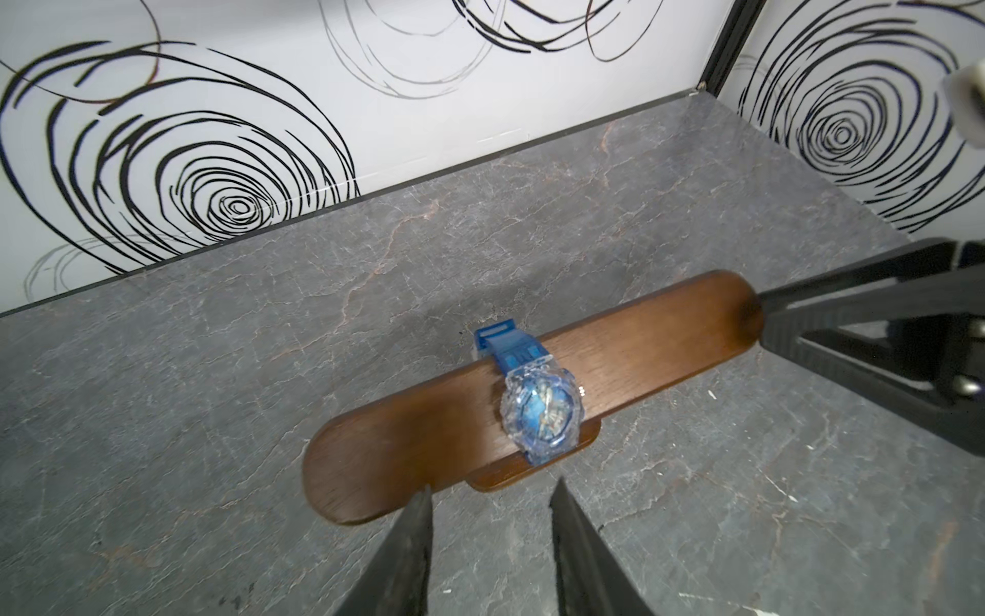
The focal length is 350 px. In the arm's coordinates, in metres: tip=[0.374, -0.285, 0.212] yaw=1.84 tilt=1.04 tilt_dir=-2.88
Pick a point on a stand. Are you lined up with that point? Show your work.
Stand: at (400, 454)
Going straight down, the gripper lands at: (487, 533)
Offset right in the picture ≈ -0.040 m
Offset up in the picture ≈ 0.025 m
Picture right, in the arm's axes = (cos(yaw), sin(yaw)) = (cos(1.84), sin(1.84)) = (-0.266, 0.964)
Picture up, in the arm's axes = (-sin(yaw), cos(yaw)) = (-0.964, -0.266)
Move = offset right × picture right + offset up × picture up = -0.040 × (-0.266, 0.964) + 0.025 × (-0.964, -0.266) = (-0.013, -0.045) m
New position = tip + move = (0.374, -0.285) + (-0.013, -0.045) = (0.361, -0.330) m
Distance to move = √((-0.013)² + (-0.045)²) = 0.047 m
Lined up (within 0.02 m)? 0.047 ≥ 0.02, so no
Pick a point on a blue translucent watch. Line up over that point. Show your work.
Blue translucent watch: at (542, 414)
Going straight down, the gripper lands at: (487, 533)
Offset right in the picture ≈ 0.024 m
Offset up in the picture ≈ 0.037 m
Picture right, in the arm's axes = (cos(yaw), sin(yaw)) = (cos(1.84), sin(1.84)) = (-0.266, 0.964)
Picture up, in the arm's axes = (-sin(yaw), cos(yaw)) = (-0.964, -0.266)
Move = offset right × picture right + offset up × picture up = 0.024 × (-0.266, 0.964) + 0.037 × (-0.964, -0.266) = (-0.042, 0.013) m
New position = tip + move = (0.374, -0.285) + (-0.042, 0.013) = (0.332, -0.272) m
Distance to move = √((-0.042)² + 0.013²) = 0.044 m
Lined up to begin with (within 0.02 m)? 0.044 ≥ 0.02, so no
